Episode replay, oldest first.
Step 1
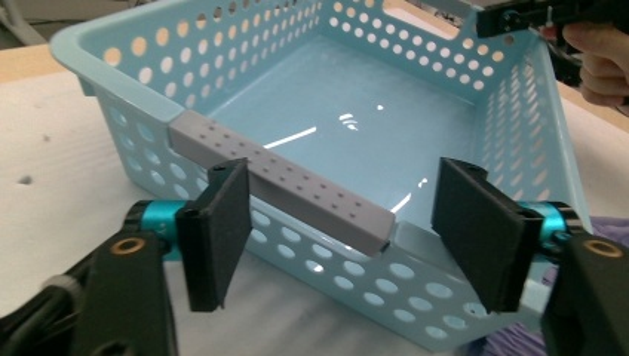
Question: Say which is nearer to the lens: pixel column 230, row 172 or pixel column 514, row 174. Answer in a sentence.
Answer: Pixel column 230, row 172 is nearer the lens.

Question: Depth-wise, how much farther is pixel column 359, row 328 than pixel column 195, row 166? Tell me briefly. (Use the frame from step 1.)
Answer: Estimated 0.025 meters.

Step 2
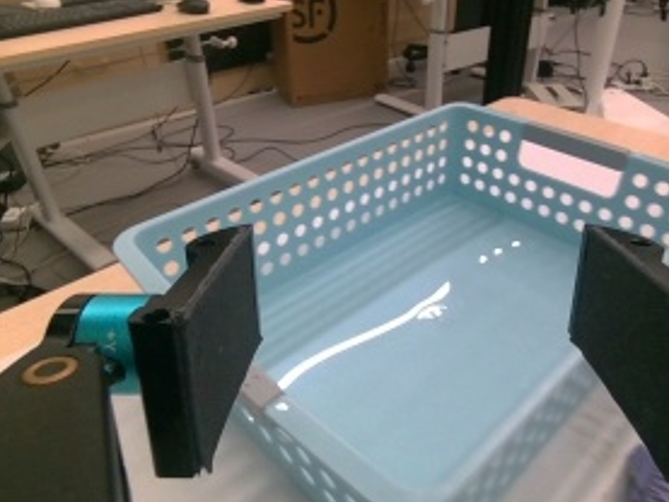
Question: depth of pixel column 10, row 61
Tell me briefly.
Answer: Depth: 1.063 meters.

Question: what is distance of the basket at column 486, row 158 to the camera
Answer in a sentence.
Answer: The basket at column 486, row 158 sits about 0.417 meters away.

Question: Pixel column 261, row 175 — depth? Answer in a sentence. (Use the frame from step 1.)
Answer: I'd say 0.100 meters.

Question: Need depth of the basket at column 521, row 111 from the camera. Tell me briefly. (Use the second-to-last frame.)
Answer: Looks like 0.231 meters.

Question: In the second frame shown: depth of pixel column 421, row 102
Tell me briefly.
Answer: Roughly 2.557 meters from the viewpoint.

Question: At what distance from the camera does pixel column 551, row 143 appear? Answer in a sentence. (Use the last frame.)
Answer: It's roughly 0.373 meters from the lens.

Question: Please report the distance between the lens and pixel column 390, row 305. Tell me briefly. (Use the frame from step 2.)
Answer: Maybe 0.348 meters.

